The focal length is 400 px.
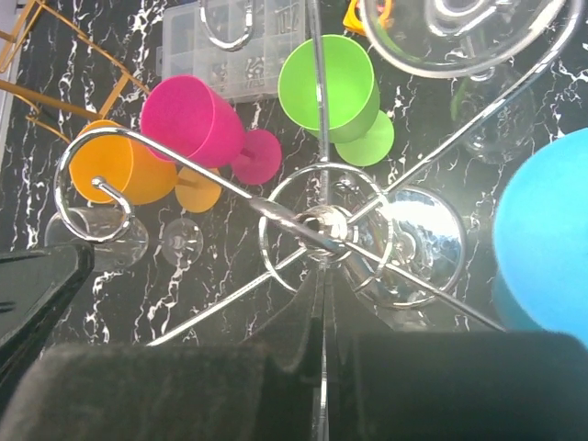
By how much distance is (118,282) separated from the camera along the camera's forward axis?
2.008 feet

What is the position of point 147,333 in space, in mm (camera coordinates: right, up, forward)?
(-208, -162, 586)

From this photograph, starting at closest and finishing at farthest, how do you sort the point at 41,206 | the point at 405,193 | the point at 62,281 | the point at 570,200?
the point at 570,200 < the point at 62,281 < the point at 405,193 < the point at 41,206

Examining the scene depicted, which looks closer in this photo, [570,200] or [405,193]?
[570,200]

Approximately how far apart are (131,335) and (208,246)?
0.180 metres

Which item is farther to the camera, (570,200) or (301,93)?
(301,93)

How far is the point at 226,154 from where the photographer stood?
41.7 centimetres

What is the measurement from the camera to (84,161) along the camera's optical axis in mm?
442

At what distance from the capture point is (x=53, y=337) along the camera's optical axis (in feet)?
2.138

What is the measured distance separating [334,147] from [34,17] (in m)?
0.580

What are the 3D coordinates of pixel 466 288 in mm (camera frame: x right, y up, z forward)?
(194, -77, 430)

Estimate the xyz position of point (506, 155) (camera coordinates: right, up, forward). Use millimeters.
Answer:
(228, 69, 406)

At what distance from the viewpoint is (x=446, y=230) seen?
0.424 metres

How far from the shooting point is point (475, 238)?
0.430 metres

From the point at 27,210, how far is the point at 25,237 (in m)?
0.044

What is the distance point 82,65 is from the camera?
0.671 metres

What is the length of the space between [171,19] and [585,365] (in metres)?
0.630

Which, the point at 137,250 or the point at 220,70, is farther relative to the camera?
the point at 220,70

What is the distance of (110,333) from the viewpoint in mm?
611

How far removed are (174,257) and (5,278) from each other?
0.394m

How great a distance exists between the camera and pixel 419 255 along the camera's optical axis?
43.4cm

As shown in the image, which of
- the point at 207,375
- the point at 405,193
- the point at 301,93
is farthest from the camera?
the point at 405,193

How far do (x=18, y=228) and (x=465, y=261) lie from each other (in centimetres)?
69.9
